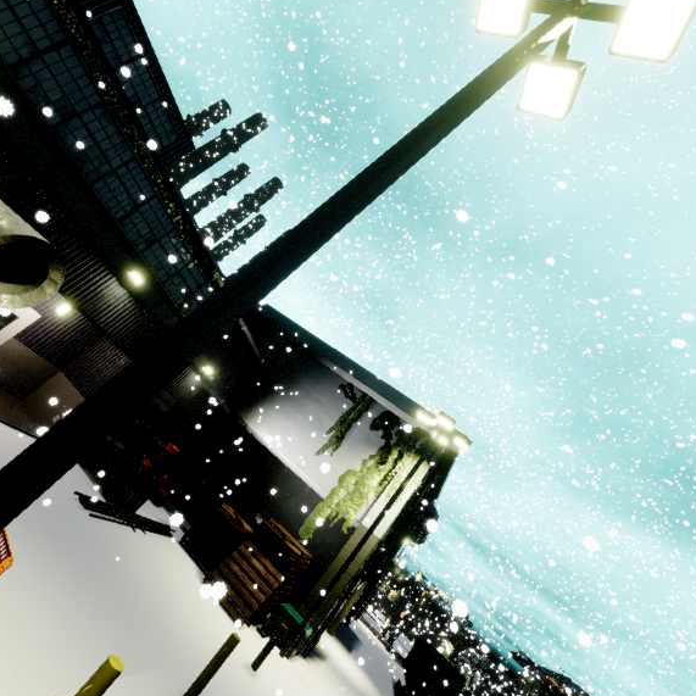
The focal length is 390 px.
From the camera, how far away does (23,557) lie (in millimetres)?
6776

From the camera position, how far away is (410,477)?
1555 cm

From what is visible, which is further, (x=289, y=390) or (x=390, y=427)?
(x=289, y=390)

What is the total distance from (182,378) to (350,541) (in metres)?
9.69

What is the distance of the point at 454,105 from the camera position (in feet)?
11.8

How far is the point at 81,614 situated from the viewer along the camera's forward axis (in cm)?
678

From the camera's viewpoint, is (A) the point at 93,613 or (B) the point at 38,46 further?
(B) the point at 38,46

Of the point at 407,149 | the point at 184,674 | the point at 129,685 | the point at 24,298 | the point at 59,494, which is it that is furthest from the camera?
the point at 59,494

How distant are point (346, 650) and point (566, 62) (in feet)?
92.1

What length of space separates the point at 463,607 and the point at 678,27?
612cm

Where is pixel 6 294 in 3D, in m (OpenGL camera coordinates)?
(-4.60, 0.73, -5.12)

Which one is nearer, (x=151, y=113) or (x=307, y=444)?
(x=151, y=113)

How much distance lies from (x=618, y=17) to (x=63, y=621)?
1145cm

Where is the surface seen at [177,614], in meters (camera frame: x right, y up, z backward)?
(-4.25, -6.60, -9.76)

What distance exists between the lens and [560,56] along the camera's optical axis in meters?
5.10

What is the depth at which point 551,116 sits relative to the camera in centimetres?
563

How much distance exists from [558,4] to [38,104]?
400 inches

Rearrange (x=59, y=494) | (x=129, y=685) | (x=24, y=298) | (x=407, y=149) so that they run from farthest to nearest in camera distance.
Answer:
(x=59, y=494) > (x=129, y=685) > (x=24, y=298) > (x=407, y=149)

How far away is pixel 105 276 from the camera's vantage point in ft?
37.2

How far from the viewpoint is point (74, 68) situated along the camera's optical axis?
8.47m

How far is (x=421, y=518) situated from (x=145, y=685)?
69.9ft

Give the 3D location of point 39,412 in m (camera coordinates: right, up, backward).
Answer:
(-10.47, -2.17, -13.03)

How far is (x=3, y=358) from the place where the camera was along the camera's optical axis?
12160 mm
